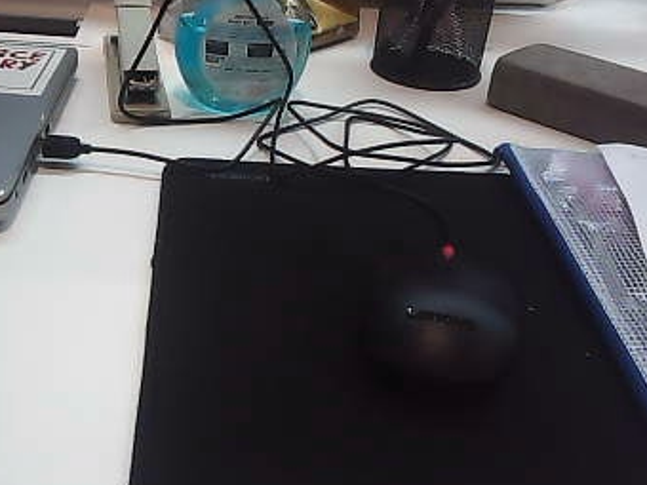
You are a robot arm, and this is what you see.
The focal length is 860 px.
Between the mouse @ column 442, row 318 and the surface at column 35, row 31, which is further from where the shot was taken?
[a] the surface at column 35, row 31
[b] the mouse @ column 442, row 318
a
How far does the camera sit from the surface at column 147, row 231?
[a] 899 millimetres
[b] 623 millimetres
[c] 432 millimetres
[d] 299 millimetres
c
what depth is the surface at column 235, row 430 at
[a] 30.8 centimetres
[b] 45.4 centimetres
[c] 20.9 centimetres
a
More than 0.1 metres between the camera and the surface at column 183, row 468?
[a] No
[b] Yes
b
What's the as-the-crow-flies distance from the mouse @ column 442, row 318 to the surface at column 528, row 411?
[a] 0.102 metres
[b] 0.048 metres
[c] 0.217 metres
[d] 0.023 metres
b
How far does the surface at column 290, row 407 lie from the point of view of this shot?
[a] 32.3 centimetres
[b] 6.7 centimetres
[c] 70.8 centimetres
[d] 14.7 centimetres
a
